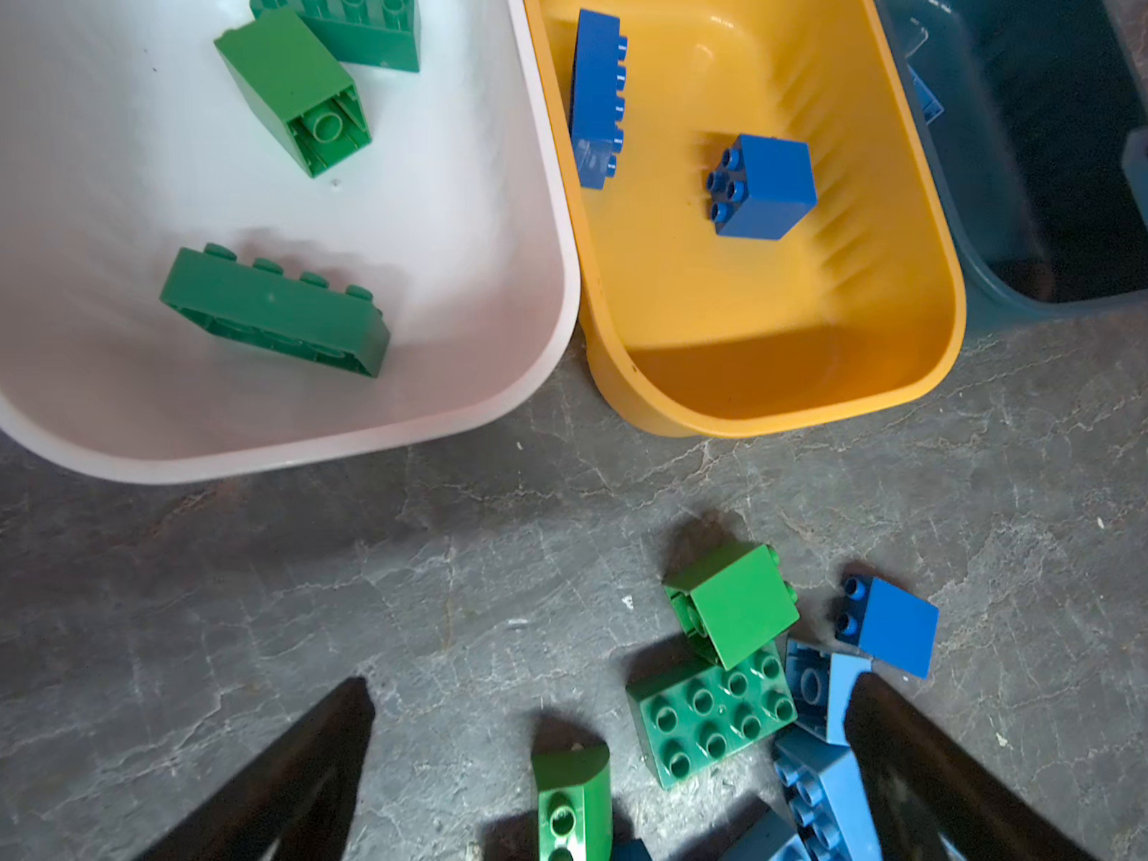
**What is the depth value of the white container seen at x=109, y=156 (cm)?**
about 18.2 cm

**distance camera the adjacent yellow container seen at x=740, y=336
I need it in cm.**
about 24.8 cm

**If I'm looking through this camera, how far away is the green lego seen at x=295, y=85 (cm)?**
about 18.4 cm

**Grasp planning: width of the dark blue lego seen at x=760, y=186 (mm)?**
about 53 mm

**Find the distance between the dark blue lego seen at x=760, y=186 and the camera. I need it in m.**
about 0.227 m

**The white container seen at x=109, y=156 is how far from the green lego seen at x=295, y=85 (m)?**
about 0.074 m

